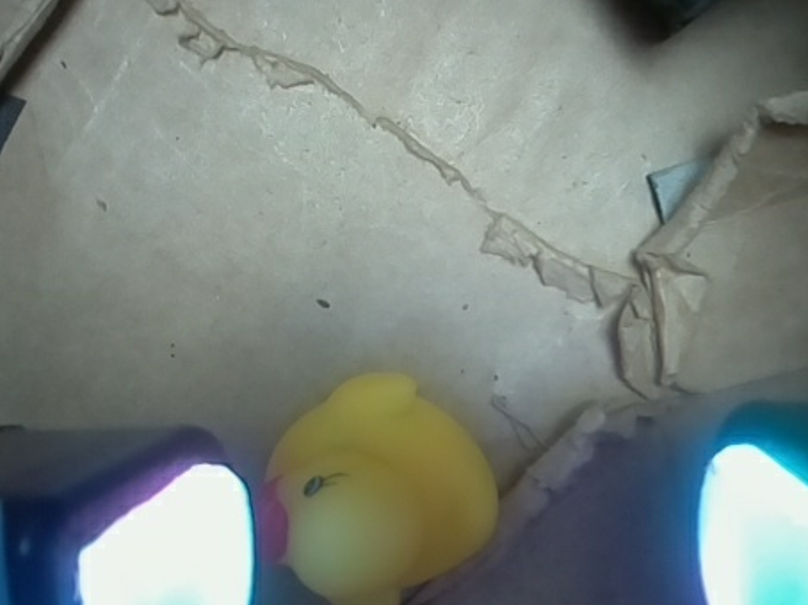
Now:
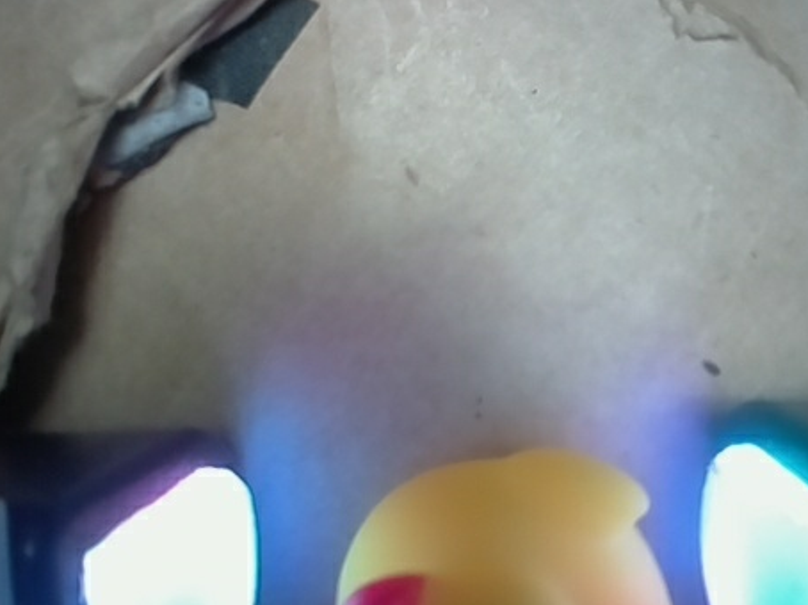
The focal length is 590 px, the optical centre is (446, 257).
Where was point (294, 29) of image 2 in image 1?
[12, 119]
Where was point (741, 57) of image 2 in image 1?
[317, 95]
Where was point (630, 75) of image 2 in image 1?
[242, 118]
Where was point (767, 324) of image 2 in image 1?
[355, 269]
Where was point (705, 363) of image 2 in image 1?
[319, 301]
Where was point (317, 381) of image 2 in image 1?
[62, 349]
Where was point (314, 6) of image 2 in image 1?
[23, 102]
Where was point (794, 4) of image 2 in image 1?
[351, 53]
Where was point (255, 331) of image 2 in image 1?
[17, 322]
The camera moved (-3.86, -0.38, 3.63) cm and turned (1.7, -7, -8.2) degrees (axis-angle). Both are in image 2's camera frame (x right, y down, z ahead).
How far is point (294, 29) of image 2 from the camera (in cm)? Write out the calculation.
In image 1: (12, 119)
Lens distortion: too large to triangulate
Depth by eye ≈ 6.3 cm
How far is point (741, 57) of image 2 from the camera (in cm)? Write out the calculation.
In image 1: (317, 95)
Lens distortion: small
With the camera's turn undone = (317, 95) rotated by (-1.7, 7, 8.2) degrees = (414, 105)
Parallax in x = 414 - 741 = -327 px
Pixels from centre = 414 - 446 = -32 px
Depth = (focal length × move right - pixels from centre × move ahead) / parallax = (590 × (-3.86) - (-32) × 3.63) / (-327) = (-2277.4 - (-116.16)) / (-327) = -2161.24 / (-327) = 6.6 cm
